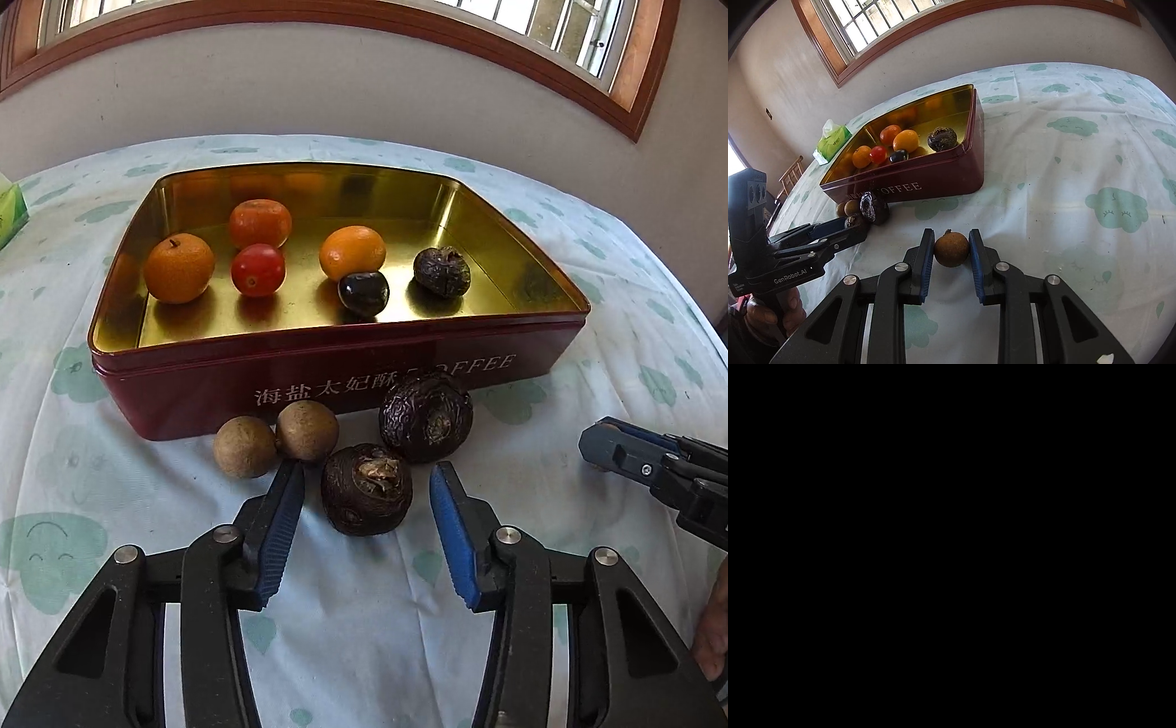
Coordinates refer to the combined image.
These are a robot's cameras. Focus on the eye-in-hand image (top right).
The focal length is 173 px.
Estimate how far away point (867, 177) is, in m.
0.166
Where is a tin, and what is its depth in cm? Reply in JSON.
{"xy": [941, 179], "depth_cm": 15.2}
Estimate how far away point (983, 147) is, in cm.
18.6
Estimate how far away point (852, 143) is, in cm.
28.0
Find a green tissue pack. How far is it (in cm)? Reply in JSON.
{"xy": [833, 141], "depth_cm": 44.1}
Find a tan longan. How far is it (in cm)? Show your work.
Location: (951, 247)
Opposite edges: (937, 239), (966, 260)
Apparent size = √((966 − 937)² + (260 − 239)²) = 36 px
True size ≈ 2.4 cm
Distance = focal length × true size / apparent size = 173 × 2.4 / 36 = 11.5 cm
